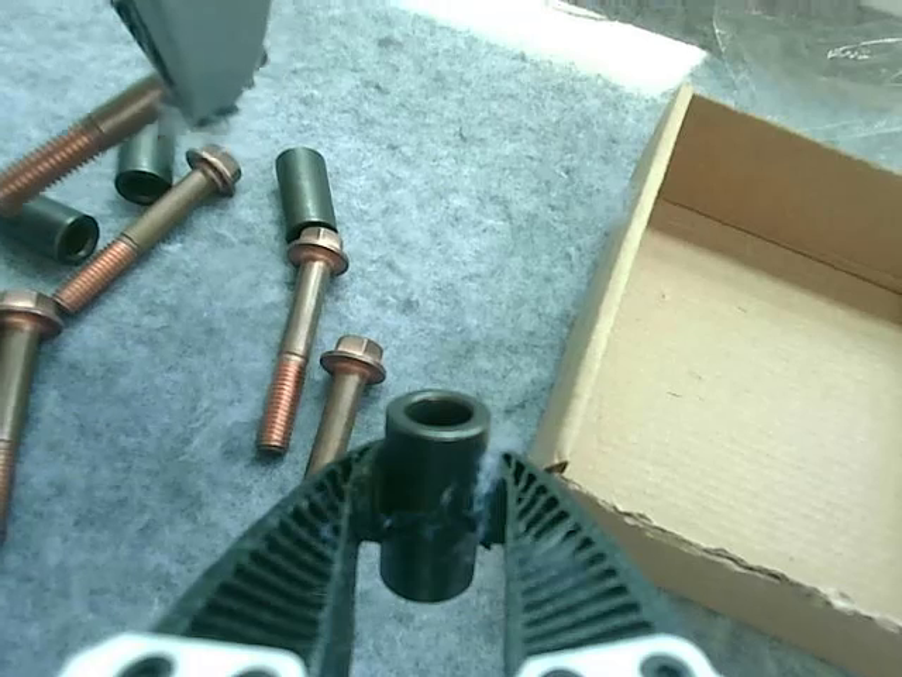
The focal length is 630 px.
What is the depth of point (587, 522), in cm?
9.9
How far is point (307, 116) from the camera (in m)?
0.26
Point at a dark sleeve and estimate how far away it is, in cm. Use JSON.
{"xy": [436, 485], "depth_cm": 10.6}
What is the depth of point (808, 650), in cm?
17.9
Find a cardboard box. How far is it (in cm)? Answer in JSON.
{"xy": [791, 394], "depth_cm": 22.4}
